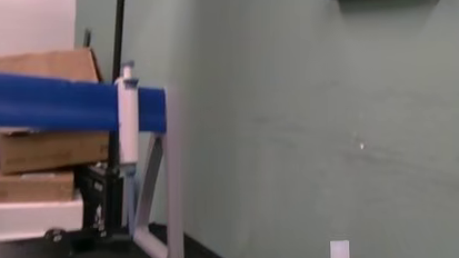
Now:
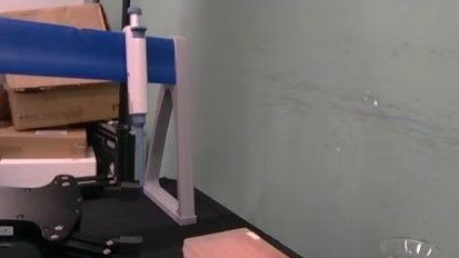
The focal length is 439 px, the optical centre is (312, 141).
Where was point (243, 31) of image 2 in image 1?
[232, 76]
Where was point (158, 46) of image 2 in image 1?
[149, 96]
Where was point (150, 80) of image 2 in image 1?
[141, 129]
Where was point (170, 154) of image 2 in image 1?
[160, 198]
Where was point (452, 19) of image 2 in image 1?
[433, 66]
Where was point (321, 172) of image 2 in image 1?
[310, 214]
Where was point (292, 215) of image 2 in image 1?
[282, 257]
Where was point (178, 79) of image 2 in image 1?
[168, 128]
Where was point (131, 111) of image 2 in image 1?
[122, 161]
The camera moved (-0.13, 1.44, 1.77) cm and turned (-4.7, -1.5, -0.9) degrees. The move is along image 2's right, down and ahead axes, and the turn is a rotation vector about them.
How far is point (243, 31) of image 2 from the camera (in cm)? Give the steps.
Same point in image 1: (232, 76)
Lens distortion: small
With the camera's turn undone = (232, 76) rotated by (4.7, 1.5, 0.9) degrees = (244, 38)
Parallax in y = 38 - 31 = 7 px, too small to triangulate
Depth by eye ~ 117.4 cm
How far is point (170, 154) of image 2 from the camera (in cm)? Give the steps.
Same point in image 1: (160, 198)
Lens distortion: small
With the camera's turn undone = (160, 198) rotated by (4.7, 1.5, 0.9) degrees = (173, 159)
Parallax in y = 159 - 154 = 5 px, too small to triangulate
Depth by eye ~ 157.5 cm
